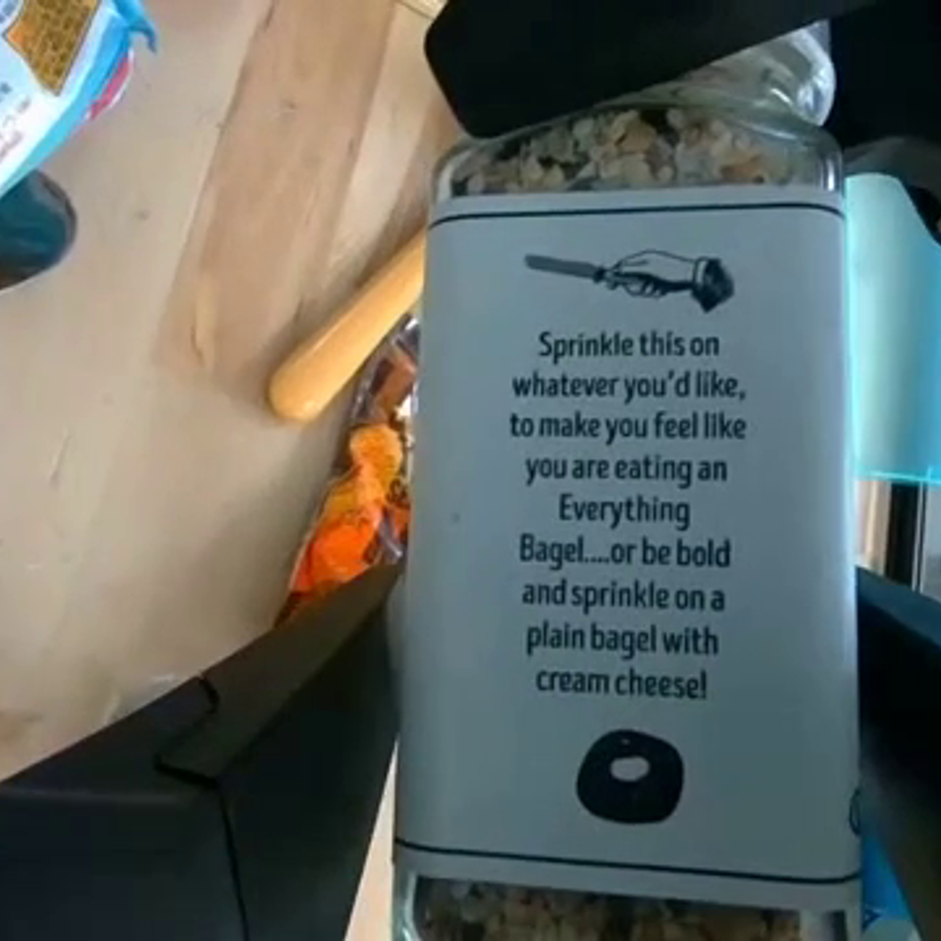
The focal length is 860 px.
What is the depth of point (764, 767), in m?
0.074
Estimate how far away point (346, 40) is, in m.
0.279
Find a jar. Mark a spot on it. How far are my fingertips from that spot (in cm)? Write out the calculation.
Where the fingertips would meet: at (631, 609), depth: about 10.9 cm
Jar: at (717, 134), depth: about 8.4 cm
Forward = object depth - fingertip depth = 8.4 - 10.9 = -2.5 cm
Right of the fingertips: about 0.6 cm
Down from the fingertips: about -5.1 cm
Total distance = sqrt(forward^2 + right^2 + down^2) = sqrt((-2.5)^2 + 0.6^2 + (-5.1)^2) = 5.7 cm
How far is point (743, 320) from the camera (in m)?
0.079
